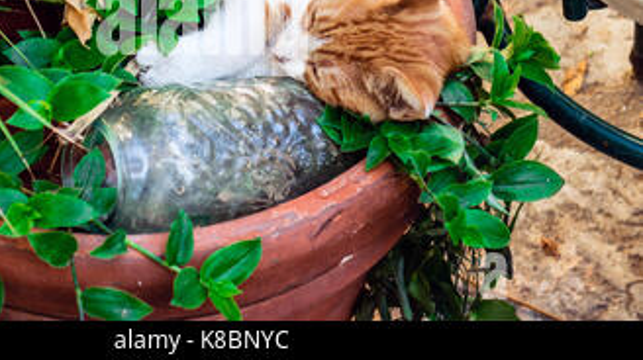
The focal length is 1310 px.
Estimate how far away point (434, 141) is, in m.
0.818
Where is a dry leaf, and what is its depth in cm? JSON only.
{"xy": [81, 10], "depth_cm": 84.7}
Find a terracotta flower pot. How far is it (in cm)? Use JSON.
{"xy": [289, 229], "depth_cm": 77.3}
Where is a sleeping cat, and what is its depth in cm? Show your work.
Position in the image: (330, 6)
Edge pixels: (138, 53), (447, 6)
Span in pixels = √((447 - 138)² + (53 - 6)²) = 313 px
Actual span ≈ 23.4 cm
Distance = focal length · actual span / span in pixels = 1310 · 23.4 / 313 = 97.9 cm
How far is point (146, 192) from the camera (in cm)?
80.6
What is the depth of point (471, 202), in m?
0.808
